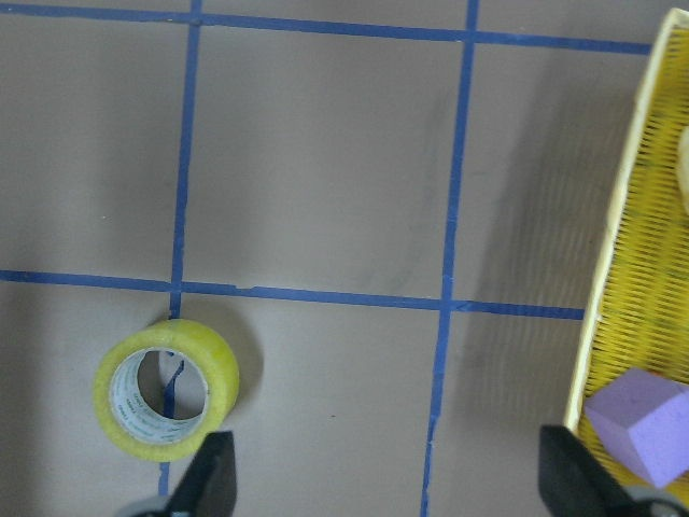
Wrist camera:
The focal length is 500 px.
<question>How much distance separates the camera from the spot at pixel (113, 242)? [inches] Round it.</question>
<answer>Approximately 18 inches</answer>
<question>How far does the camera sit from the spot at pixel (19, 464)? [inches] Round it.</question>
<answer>Approximately 18 inches</answer>
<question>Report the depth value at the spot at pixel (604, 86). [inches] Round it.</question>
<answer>Approximately 17 inches</answer>
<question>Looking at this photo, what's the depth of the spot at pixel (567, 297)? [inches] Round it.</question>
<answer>Approximately 18 inches</answer>
